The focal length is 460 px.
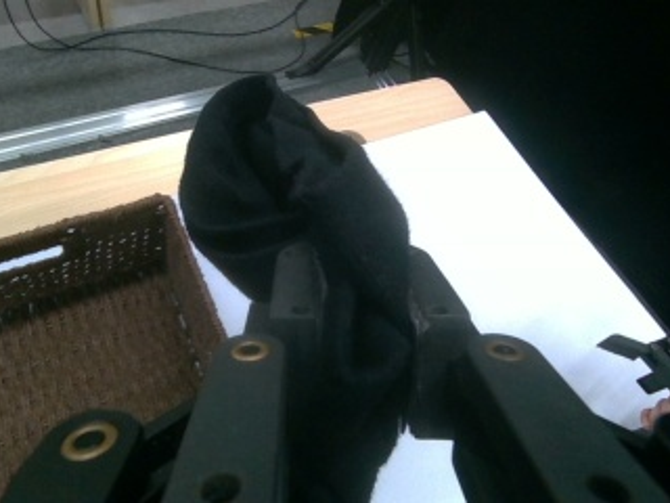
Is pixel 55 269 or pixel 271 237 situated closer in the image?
pixel 271 237

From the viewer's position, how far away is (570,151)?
135.5cm

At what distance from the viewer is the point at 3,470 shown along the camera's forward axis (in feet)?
1.136

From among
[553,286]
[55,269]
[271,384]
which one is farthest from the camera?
[553,286]

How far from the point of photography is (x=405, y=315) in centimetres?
8.6

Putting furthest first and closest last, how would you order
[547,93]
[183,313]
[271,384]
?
1. [547,93]
2. [183,313]
3. [271,384]

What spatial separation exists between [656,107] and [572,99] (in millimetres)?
214

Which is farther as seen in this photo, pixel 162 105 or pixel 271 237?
pixel 162 105

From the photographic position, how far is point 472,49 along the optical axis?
1518 millimetres

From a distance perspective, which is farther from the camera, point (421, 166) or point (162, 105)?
point (162, 105)

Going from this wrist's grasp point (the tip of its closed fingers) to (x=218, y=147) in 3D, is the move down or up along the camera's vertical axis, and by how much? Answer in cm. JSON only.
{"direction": "up", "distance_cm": 3.3}

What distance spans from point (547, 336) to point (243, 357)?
592 millimetres

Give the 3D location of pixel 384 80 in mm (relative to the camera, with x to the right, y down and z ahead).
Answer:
(185, -655, 1758)

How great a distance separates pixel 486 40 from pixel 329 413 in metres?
1.614

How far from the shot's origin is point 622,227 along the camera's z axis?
1310 mm

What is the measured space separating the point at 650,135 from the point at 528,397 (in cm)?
136.4

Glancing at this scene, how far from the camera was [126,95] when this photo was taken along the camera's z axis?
54.11 inches

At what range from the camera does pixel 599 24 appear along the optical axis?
117.6 cm

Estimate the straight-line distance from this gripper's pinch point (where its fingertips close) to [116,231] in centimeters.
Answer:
32.5

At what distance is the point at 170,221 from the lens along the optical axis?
37.4cm

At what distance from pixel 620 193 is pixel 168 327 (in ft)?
4.202

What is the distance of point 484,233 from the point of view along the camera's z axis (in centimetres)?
63.2

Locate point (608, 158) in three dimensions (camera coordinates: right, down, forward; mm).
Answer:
(734, -252, 1272)

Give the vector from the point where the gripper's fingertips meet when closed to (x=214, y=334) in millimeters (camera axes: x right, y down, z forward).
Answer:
(-97, 58, 240)

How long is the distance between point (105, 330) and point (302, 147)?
1.271ft

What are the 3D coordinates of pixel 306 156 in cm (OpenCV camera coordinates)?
(-0.7, -2.2, 10.3)

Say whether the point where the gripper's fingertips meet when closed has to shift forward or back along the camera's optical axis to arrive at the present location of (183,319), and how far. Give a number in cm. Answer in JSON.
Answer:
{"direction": "forward", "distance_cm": 32.9}
